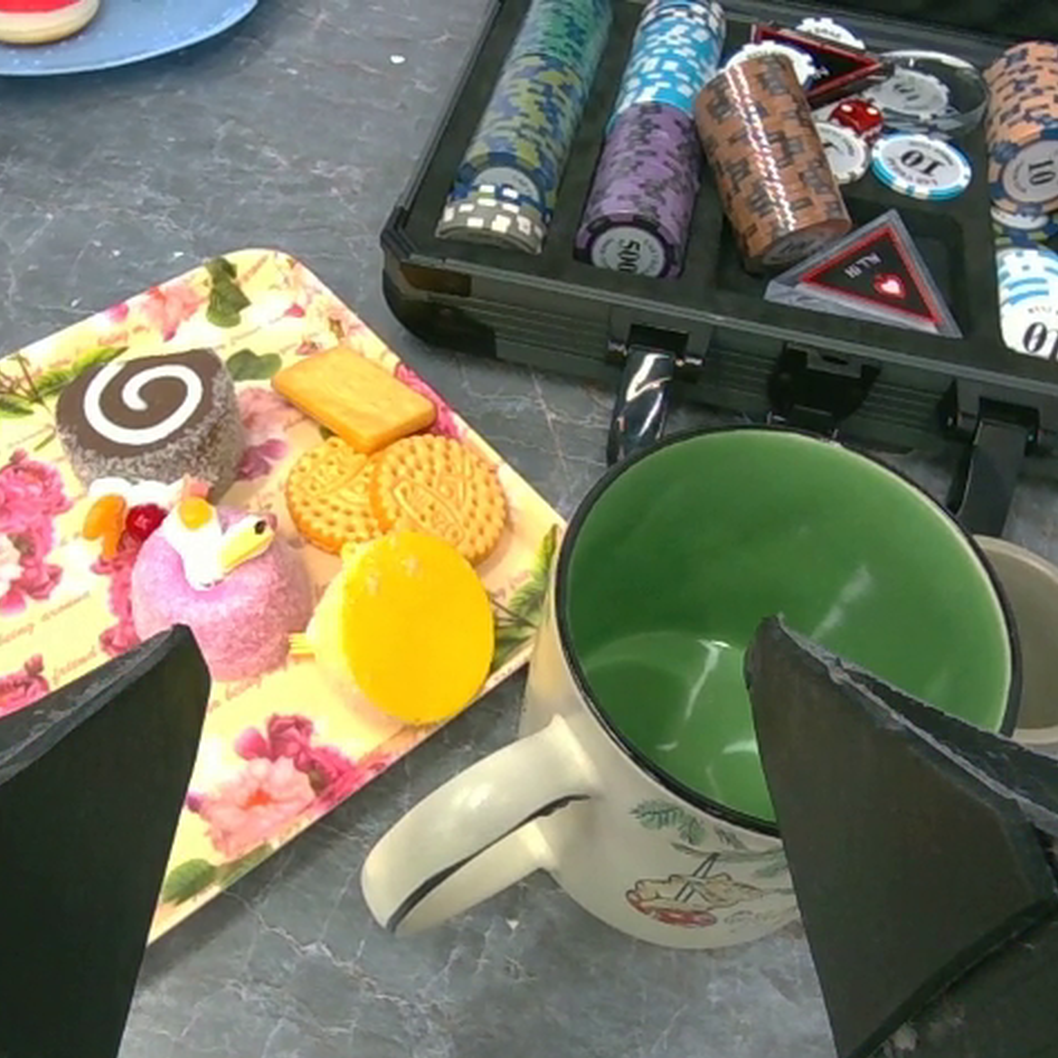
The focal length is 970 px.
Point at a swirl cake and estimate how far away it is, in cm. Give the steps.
Location: (150, 408)
Opposite edges: (57, 421), (240, 421)
Span in the image = 240 − 57 = 183 px
Actual span ≈ 5.8 cm
Distance = focal length × actual span / span in the image = 970 × 5.8 / 183 = 30.7 cm
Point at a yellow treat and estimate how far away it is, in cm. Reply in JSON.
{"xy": [334, 381], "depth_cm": 35.5}
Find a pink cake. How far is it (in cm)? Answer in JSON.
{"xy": [249, 609], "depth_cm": 28.8}
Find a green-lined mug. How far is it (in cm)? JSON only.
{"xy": [750, 524], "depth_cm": 25.9}
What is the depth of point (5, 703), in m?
0.295
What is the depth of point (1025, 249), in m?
0.377
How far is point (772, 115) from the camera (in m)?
0.348
